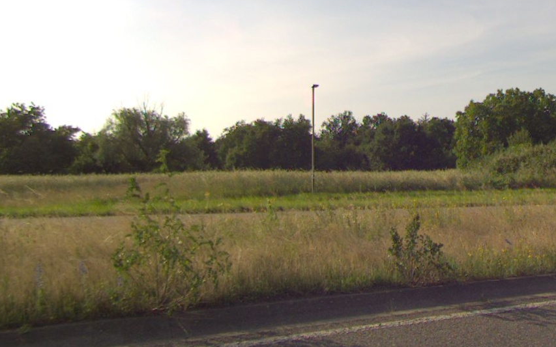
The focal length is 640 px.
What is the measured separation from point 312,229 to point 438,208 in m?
2.45

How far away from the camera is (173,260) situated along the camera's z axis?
6.17m

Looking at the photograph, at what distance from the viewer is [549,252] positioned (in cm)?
725

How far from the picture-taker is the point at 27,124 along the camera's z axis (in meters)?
80.4

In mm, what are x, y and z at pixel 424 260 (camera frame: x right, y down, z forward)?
(1550, 895, 6662)

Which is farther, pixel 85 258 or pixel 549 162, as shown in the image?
pixel 549 162

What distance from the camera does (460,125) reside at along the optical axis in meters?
75.2

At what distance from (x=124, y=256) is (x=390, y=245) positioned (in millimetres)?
2408

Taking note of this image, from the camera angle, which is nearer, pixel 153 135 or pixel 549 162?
pixel 549 162

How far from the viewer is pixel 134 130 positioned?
246 feet

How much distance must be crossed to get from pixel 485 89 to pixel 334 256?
73303 mm

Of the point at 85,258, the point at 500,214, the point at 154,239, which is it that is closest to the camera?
the point at 154,239

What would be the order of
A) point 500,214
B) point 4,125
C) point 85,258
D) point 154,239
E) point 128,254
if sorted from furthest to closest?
point 4,125, point 500,214, point 128,254, point 85,258, point 154,239

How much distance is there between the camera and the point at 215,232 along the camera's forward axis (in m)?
7.03

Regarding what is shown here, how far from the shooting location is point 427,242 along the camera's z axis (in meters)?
6.33

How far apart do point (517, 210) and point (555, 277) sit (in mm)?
2513

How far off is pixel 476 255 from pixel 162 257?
3245 mm

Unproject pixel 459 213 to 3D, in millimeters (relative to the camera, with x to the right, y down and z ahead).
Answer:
(2640, 580, 9098)

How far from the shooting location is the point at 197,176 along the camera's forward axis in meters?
30.2

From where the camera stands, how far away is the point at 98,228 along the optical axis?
279 inches

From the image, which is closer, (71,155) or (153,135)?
(153,135)

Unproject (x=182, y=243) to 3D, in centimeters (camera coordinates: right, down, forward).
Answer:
(-91, 67, 676)

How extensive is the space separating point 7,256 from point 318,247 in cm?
283
